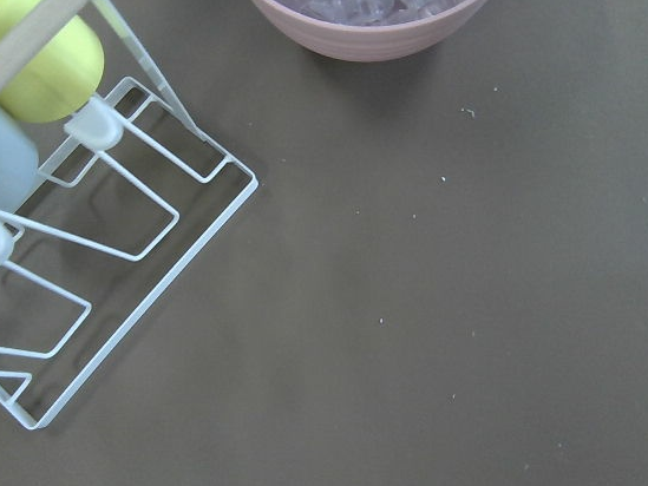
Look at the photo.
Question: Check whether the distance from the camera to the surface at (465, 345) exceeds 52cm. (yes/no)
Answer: no

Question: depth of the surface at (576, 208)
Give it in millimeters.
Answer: 354mm or so.

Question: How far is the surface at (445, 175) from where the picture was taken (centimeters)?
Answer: Close to 36.4cm.

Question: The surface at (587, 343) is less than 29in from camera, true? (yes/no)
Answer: yes

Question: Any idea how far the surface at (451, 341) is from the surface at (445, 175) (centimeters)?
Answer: Straight line: 10.8cm.

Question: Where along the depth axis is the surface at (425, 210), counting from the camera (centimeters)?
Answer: 35.9cm from the camera.

